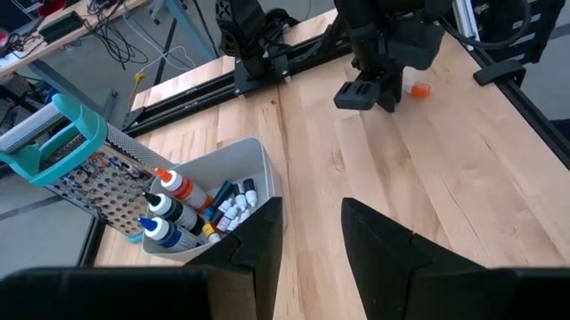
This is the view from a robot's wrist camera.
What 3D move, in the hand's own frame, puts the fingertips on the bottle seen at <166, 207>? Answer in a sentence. Move the gripper 18.0 cm left, 14.1 cm down and 26.0 cm forward.
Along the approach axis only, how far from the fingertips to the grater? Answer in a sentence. I'd say 27.9 cm.
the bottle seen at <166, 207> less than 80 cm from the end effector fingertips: Yes
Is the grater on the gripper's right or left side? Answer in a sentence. It's left for the grater.
